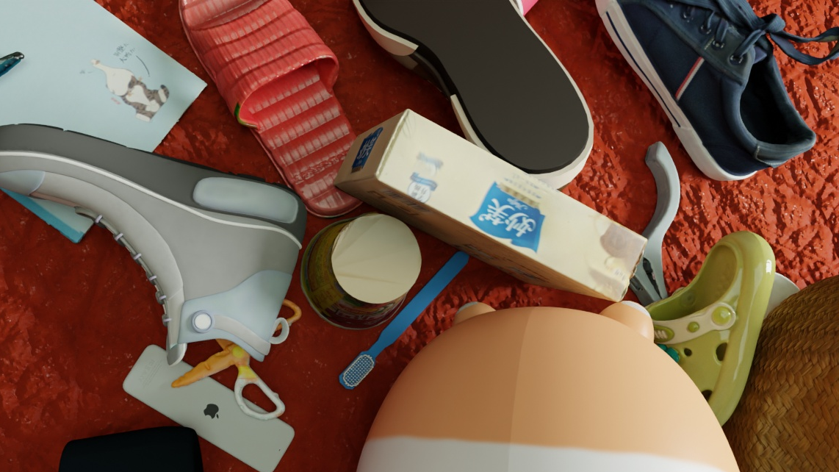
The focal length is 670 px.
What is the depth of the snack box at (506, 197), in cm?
53.4
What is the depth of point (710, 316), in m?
0.540
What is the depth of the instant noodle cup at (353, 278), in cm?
55.1
